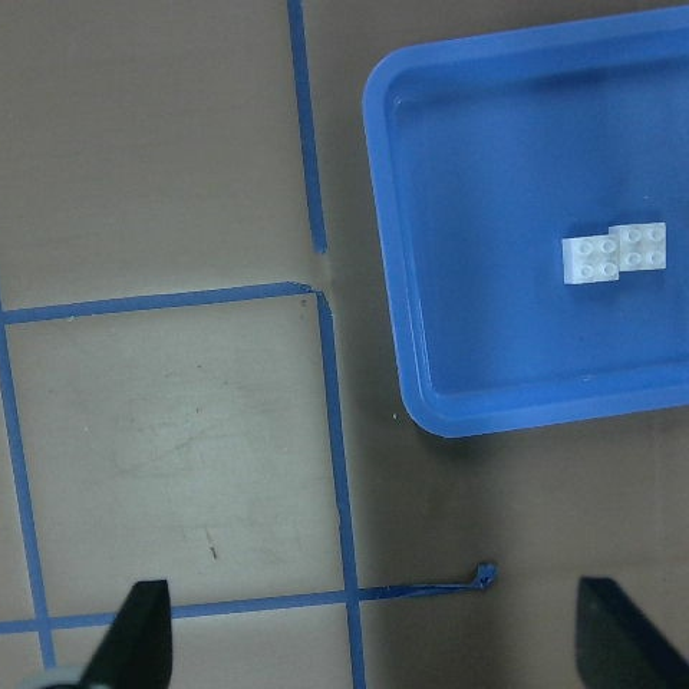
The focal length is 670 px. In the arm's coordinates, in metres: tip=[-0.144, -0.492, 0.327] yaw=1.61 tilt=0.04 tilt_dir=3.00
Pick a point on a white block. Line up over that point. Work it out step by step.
White block: at (590, 257)
Spot straight below the gripper: (342, 391)
Error right in the picture ~ 0.174 m
Error up in the picture ~ 0.093 m
Picture right, in the arm's axes = (cos(yaw), sin(yaw)) = (cos(1.61), sin(1.61)) = (-0.039, 0.999)
Picture up, in the arm's axes = (-sin(yaw), cos(yaw)) = (-0.999, -0.039)
Move = error right * picture right + error up * picture up = 0.174 * (-0.039, 0.999) + 0.093 * (-0.999, -0.039) = (-0.100, 0.170) m
New position = tip + move = (-0.144, -0.492) + (-0.100, 0.170) = (-0.244, -0.322) m
Distance to move = sqrt((-0.100)**2 + 0.170**2) = 0.197 m
Lined up before moving (within 0.02 m)? 0.197 >= 0.02, so no
